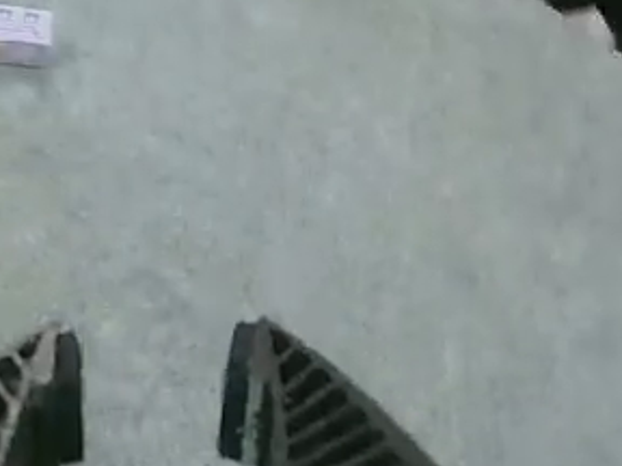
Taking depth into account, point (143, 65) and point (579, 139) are 199 mm apart.
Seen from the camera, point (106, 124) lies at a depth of 362 mm.
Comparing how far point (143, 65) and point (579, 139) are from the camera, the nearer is point (143, 65).
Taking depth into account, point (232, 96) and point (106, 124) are 55 mm apart.
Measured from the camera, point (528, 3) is 477 mm away.
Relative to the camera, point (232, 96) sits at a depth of 390 mm.
